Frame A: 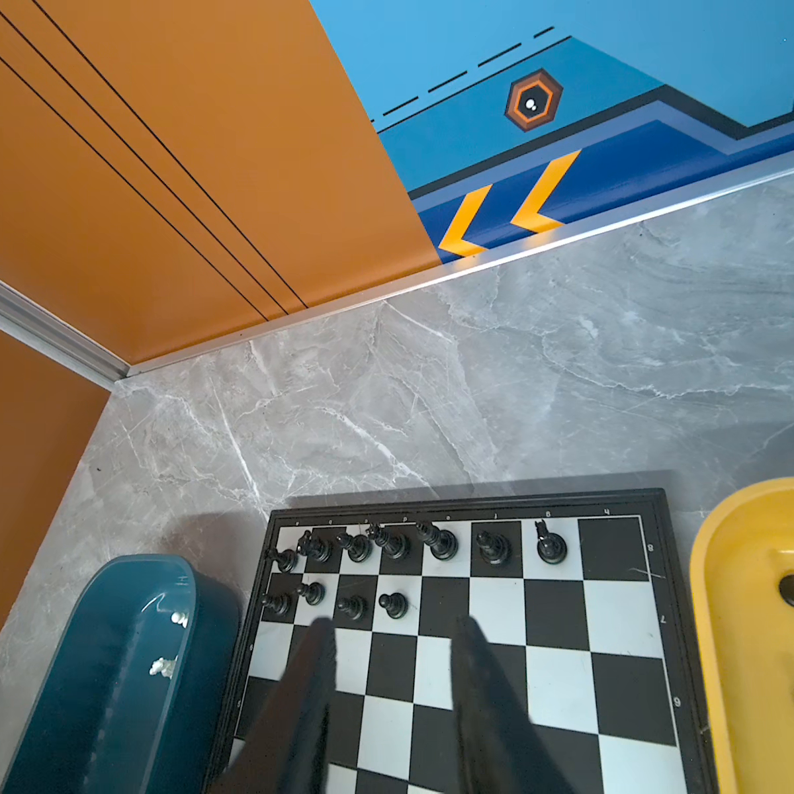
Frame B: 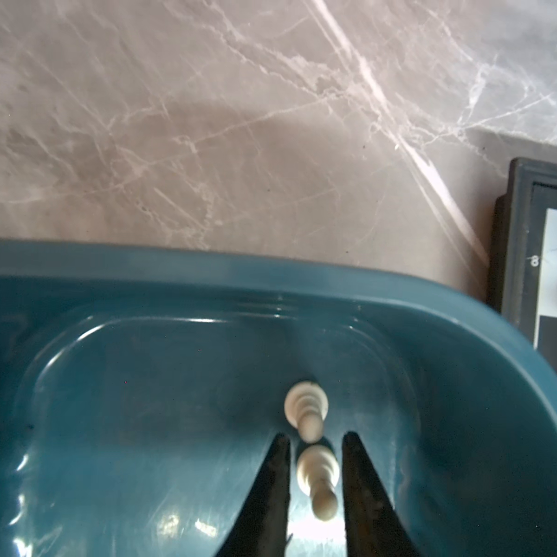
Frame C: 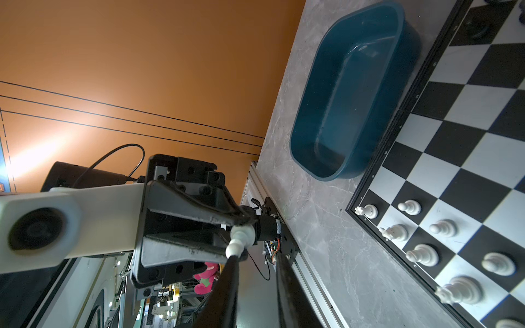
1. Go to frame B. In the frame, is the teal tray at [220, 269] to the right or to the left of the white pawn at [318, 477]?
left
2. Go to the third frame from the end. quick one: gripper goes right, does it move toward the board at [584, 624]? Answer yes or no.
yes
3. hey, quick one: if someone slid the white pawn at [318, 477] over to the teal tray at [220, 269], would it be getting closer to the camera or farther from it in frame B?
closer
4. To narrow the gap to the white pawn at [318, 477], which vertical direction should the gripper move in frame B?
down
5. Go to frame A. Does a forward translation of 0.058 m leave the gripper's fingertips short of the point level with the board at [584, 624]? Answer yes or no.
yes
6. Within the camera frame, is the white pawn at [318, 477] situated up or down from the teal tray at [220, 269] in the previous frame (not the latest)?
down
